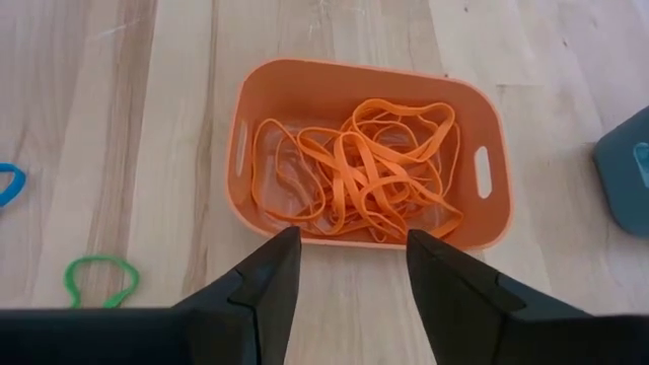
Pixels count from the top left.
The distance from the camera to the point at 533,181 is 25.7 cm.
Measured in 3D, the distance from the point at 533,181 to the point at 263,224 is 21.1 cm.
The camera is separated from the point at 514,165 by 25.9 cm.
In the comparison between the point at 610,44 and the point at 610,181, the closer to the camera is the point at 610,181.
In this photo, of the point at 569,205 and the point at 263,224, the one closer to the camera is the point at 263,224.
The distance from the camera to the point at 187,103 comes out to 23.5 cm.
